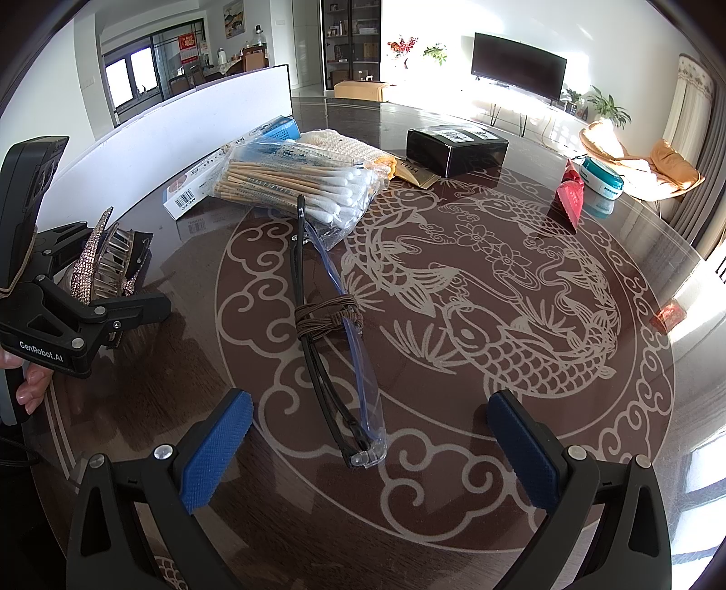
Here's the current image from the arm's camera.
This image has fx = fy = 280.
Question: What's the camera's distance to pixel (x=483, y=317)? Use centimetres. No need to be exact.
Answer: Estimated at 14 cm.

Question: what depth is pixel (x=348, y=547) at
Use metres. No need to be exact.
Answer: Close to 0.08 m.

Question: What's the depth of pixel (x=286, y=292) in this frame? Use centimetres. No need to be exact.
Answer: 15 cm or so.

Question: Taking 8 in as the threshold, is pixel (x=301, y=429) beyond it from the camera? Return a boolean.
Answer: false

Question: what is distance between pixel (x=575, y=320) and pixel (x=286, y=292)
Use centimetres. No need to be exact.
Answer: The distance is about 17 cm.

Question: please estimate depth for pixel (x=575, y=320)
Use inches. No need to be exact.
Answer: It's about 5 in away.

